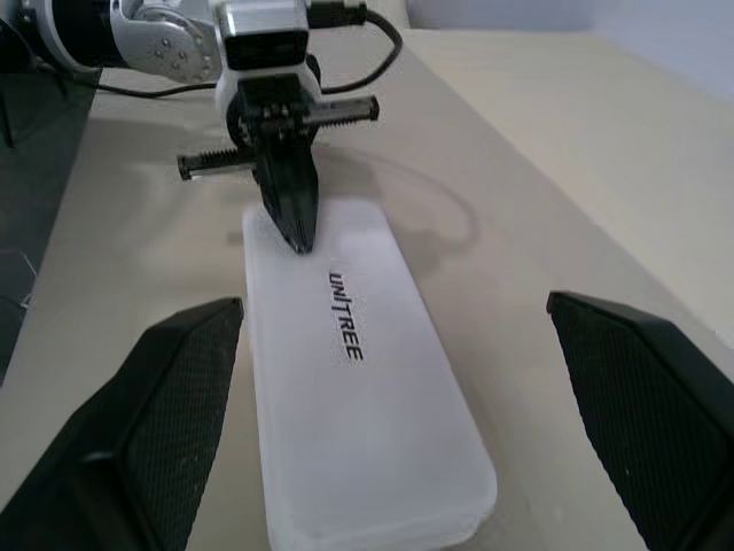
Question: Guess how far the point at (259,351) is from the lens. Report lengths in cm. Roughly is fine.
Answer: 21 centimeters.

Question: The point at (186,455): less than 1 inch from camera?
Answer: No.

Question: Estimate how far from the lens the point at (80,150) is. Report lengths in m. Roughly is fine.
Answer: 0.36 meters.

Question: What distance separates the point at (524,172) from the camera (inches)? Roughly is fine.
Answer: 16 inches.

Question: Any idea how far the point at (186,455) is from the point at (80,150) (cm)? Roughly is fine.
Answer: 38 centimeters.

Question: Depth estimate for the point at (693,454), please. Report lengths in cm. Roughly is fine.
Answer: 6 centimeters.

